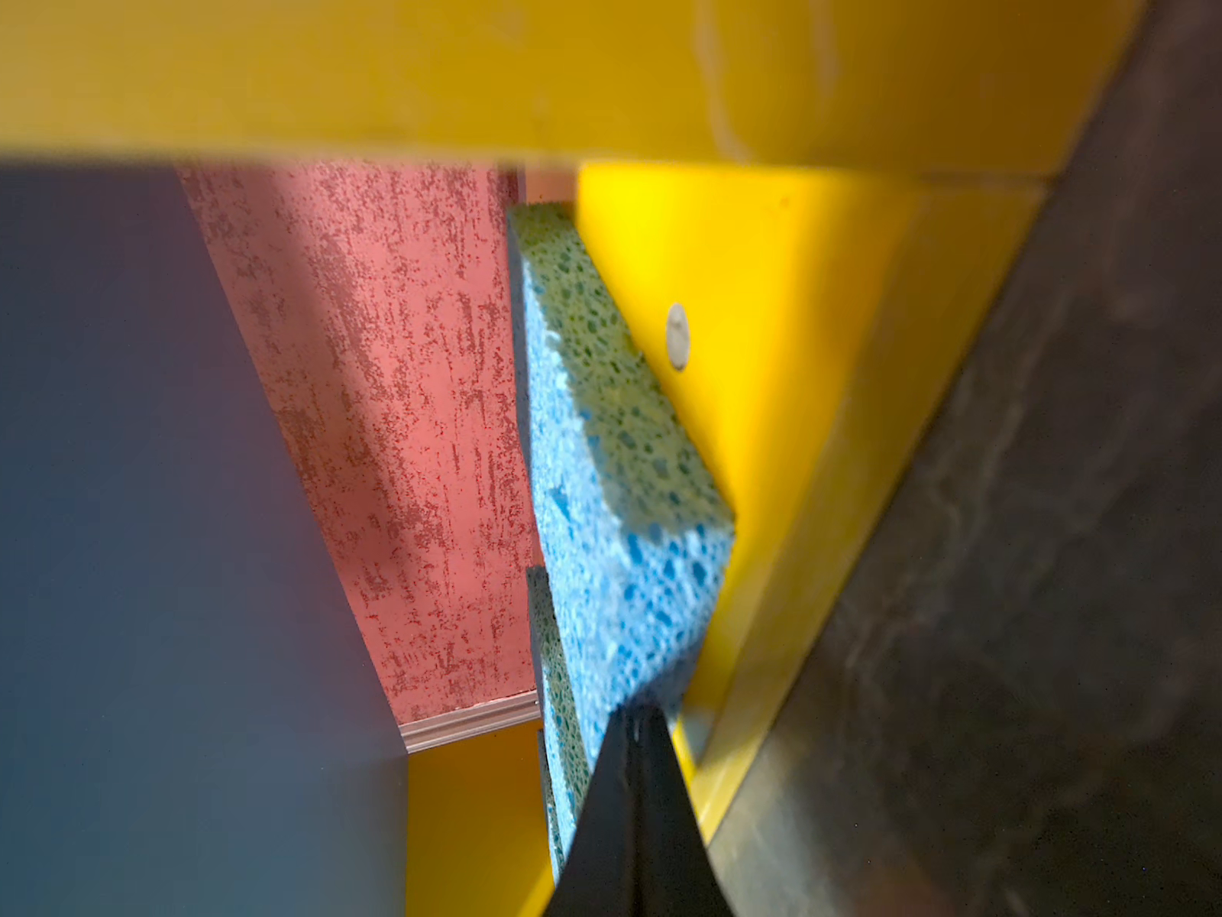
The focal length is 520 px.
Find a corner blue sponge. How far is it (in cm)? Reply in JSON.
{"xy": [650, 526], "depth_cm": 6.7}
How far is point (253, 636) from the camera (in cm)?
19.3
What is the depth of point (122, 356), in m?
0.139
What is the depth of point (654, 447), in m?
0.077
